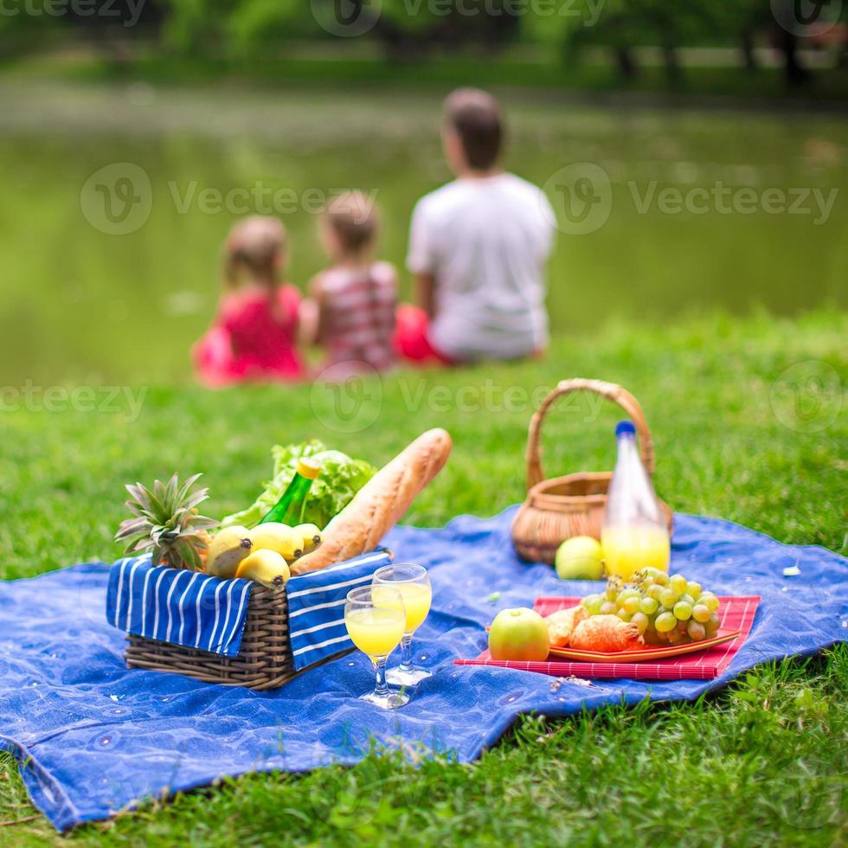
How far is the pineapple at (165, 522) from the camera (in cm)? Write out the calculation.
Edges: (119, 524), (218, 524)
Real size ≈ 27.9 cm
Size in the image = 218 − 119 = 99 px
Focal length ≈ 1140 px
Depth = focal length × real size ÷ size in the image = 1140 × 27.9 ÷ 99 = 321.3 cm
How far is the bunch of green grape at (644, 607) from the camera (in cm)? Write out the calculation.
Edges: (582, 603), (718, 603)
Real size ≈ 38.7 cm
Size in the image = 718 − 582 = 136 px
Depth = focal length × real size ÷ size in the image = 1140 × 38.7 ÷ 136 = 324.4 cm
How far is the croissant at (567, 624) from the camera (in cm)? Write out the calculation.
Edges: (547, 626), (589, 614)
Real size ≈ 12.9 cm
Size in the image = √((589 − 547)² + (626 − 614)²) = 44 px
Depth = focal length × real size ÷ size in the image = 1140 × 12.9 ÷ 44 = 334.2 cm
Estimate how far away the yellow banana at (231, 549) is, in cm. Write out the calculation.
Edges: (228, 526), (228, 578)
Real size ≈ 14.6 cm
Size in the image = 578 − 526 = 52 px
Depth = focal length × real size ÷ size in the image = 1140 × 14.6 ÷ 52 = 320.1 cm
